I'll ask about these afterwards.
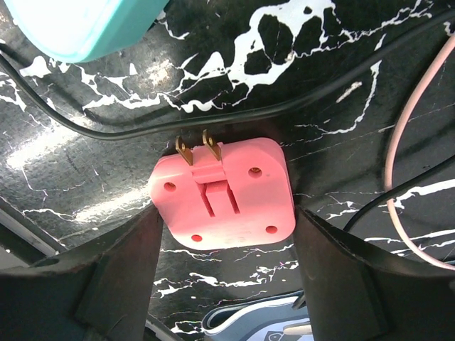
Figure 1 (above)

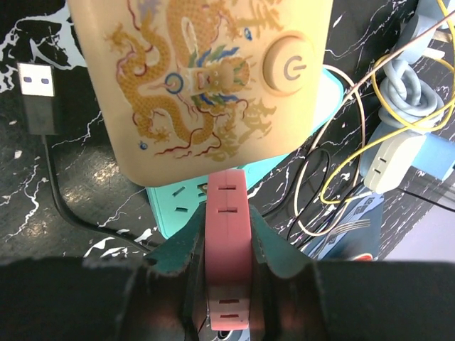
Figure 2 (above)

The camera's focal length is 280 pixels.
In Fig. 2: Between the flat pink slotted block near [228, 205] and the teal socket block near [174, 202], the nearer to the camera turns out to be the flat pink slotted block.
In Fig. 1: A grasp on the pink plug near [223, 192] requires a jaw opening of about 6.5 cm.
